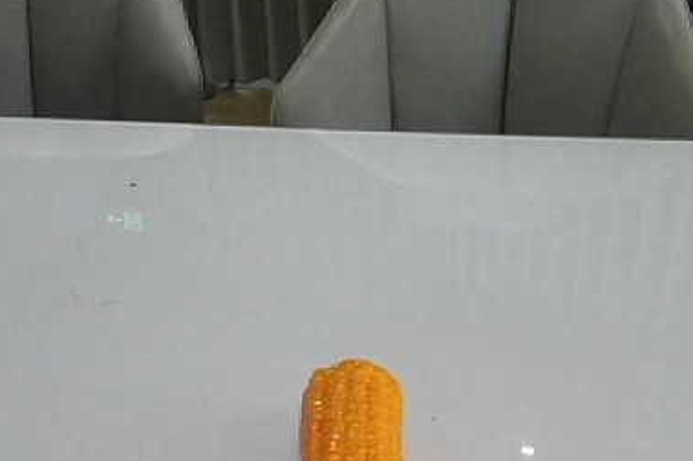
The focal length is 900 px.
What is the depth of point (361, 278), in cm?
58.9
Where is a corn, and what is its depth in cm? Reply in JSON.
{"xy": [353, 405], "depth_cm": 37.9}
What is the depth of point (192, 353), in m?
0.501
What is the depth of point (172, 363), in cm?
49.3
